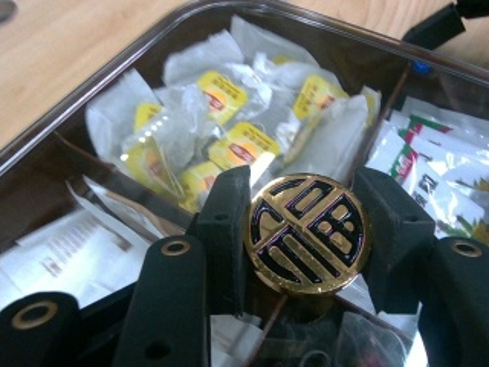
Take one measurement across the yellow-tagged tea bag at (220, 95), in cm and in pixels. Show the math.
True size ~ 2.8 cm
Edge pixels: (201, 76), (235, 111)
Size in the image = sqrt((235 - 201)**2 + (111 - 76)**2) = 49 px
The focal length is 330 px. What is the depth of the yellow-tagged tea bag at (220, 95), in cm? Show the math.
Depth = focal length * true size / size in the image = 330 * 2.8 / 49 = 18.9 cm
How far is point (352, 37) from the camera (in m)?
0.18
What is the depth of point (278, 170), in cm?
16.8
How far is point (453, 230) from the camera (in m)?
0.13
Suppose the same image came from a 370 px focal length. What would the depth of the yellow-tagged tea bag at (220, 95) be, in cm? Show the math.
Depth = focal length * true size / size in the image = 370 * 2.8 / 49 = 21.1 cm
